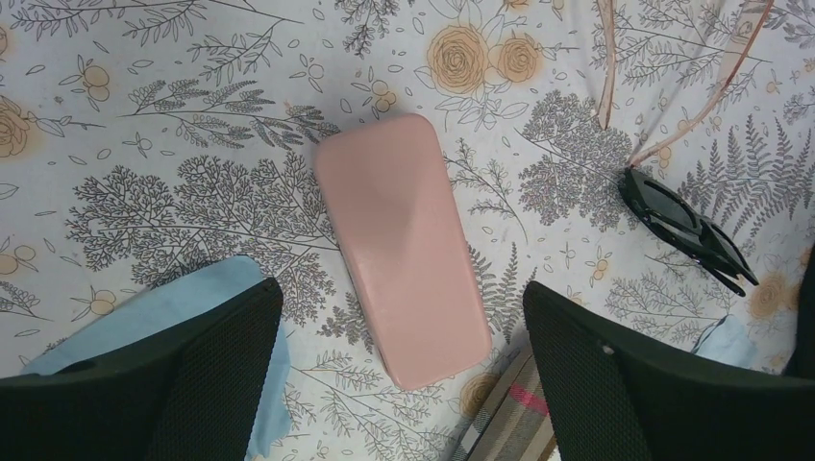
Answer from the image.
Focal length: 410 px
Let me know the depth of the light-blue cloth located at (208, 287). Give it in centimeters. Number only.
23.2

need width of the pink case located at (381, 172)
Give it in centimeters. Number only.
6.9

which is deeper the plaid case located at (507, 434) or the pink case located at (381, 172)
plaid case

